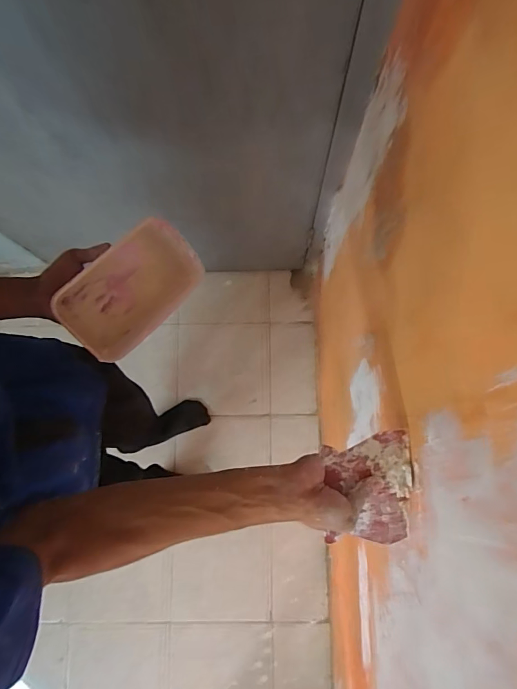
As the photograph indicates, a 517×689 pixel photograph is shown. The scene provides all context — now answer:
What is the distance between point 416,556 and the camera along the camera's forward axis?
0.453m

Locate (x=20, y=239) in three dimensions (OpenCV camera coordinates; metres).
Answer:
(-0.640, -0.284, 1.113)

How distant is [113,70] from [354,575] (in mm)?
1214

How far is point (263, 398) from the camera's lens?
1.274m

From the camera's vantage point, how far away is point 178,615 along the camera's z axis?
1203mm

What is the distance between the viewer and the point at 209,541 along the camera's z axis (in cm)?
122.1

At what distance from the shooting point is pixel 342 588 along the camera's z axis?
1130 mm

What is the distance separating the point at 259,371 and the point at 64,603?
2.907 feet

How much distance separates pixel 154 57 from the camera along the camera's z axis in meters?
0.548

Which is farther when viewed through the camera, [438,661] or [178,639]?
[178,639]

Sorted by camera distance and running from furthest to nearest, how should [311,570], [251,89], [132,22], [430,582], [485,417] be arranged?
[311,570], [251,89], [132,22], [430,582], [485,417]

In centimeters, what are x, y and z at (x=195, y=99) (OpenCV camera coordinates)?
(-9.5, -36.5, 61.6)

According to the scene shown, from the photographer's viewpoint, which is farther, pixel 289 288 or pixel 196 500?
pixel 289 288

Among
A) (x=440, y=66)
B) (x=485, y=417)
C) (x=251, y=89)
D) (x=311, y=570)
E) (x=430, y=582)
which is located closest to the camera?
(x=485, y=417)

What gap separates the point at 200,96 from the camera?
61.1cm

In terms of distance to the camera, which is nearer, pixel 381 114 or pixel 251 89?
pixel 381 114

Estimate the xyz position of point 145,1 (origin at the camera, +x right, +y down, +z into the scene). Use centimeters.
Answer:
(-13.0, -39.3, 47.3)

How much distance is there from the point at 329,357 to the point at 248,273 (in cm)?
45.9

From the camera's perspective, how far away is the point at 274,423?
4.122 ft

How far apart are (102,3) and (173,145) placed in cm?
23.5

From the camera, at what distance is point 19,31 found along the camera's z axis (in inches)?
20.38

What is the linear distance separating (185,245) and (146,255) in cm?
5.4

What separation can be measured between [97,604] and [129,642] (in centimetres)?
14.1
